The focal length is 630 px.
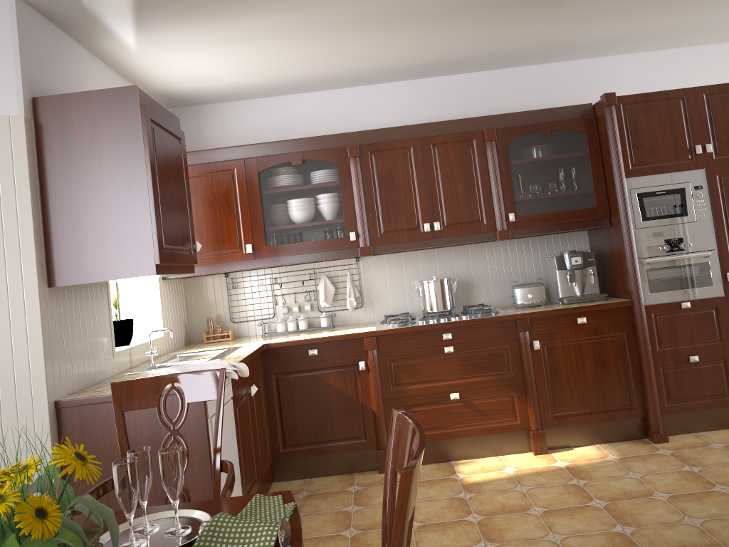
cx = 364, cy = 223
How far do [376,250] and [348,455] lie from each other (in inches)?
48.0

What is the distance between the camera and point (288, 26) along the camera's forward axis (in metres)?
3.20

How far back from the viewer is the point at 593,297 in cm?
382

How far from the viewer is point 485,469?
3475 millimetres

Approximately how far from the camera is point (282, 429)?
3.69m

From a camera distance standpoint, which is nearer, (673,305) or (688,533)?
(688,533)

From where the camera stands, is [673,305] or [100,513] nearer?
[100,513]

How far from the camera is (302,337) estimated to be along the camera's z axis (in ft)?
12.4

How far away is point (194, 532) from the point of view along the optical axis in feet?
3.66

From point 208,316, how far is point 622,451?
2.71 metres

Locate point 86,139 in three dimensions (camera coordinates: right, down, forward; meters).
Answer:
(-1.13, -0.34, 2.56)

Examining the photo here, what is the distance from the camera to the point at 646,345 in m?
3.62

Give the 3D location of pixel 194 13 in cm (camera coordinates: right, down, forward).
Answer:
(-79, -97, 292)

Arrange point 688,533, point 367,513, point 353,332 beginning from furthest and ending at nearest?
1. point 353,332
2. point 367,513
3. point 688,533

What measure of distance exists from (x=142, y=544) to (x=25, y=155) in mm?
1873

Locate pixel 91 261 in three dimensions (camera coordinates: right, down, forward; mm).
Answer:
(-1095, 155, 2524)

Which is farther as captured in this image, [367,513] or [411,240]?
[411,240]

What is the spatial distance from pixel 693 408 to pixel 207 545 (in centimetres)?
347

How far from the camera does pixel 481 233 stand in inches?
153

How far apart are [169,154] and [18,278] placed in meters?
0.80

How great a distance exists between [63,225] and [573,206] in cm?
283

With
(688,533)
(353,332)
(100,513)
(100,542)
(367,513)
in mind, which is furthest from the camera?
(353,332)

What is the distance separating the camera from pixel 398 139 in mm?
3921
